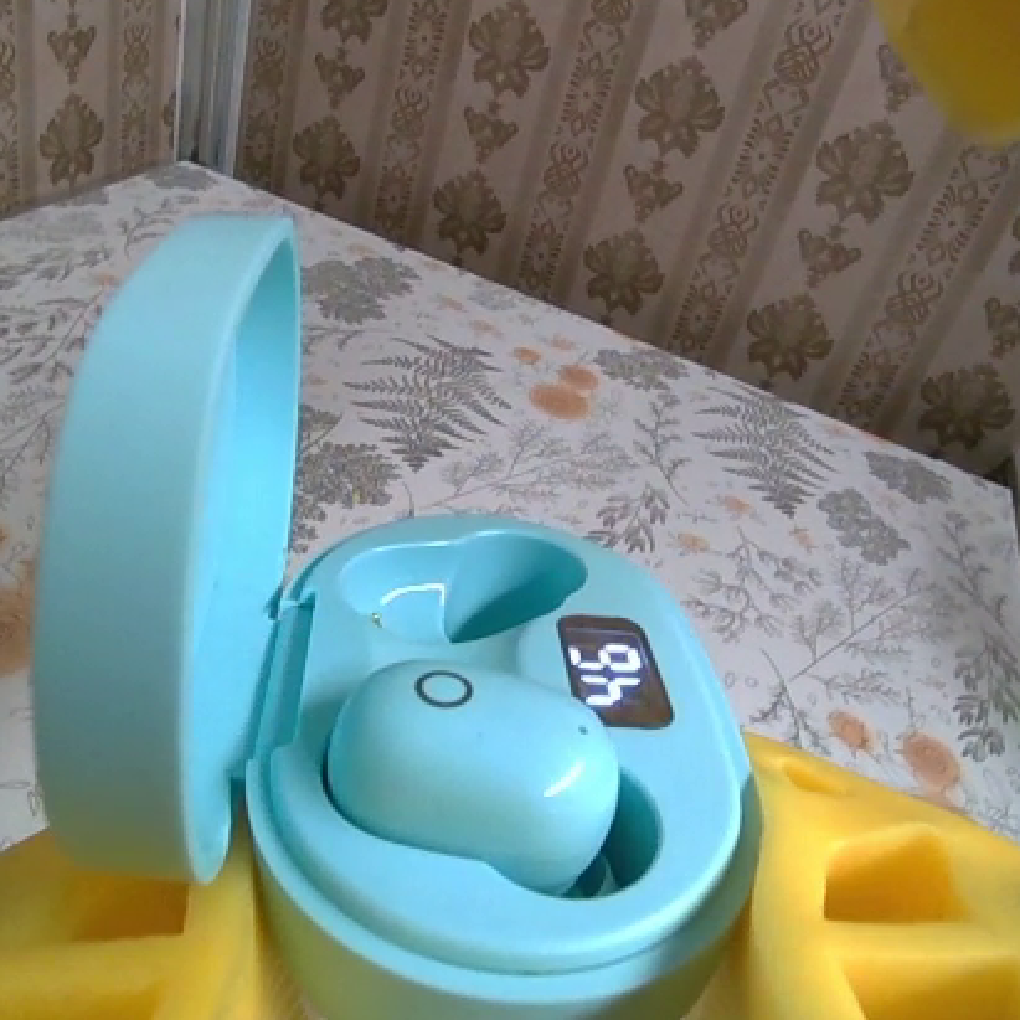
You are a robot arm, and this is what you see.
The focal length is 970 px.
Question: what depth is the display at
[A] 3.3 in
[B] 5.9 in
Answer: [A] 3.3 in

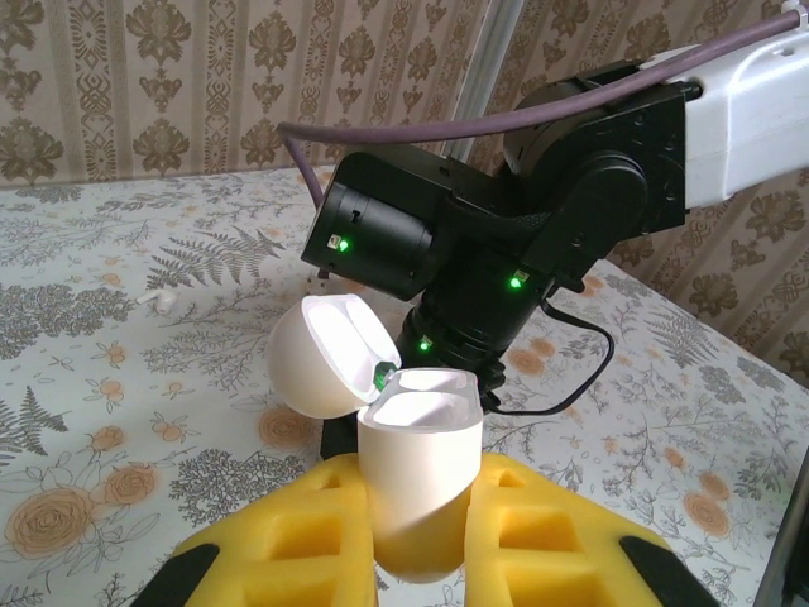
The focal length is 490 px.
Question: what depth is the lid at (x=333, y=354) at
[A] 1.6 in
[B] 11.7 in
[C] 3.1 in
[D] 6.0 in
Answer: [C] 3.1 in

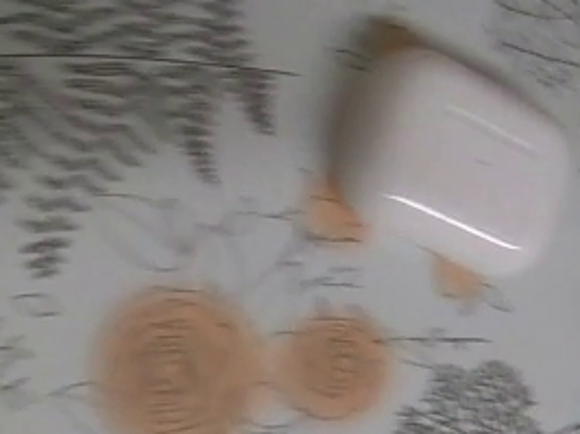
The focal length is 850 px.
Question: what depth is the white charging case at
[A] 1.9 in
[B] 5.0 in
[C] 3.1 in
[D] 8.0 in
Answer: [D] 8.0 in

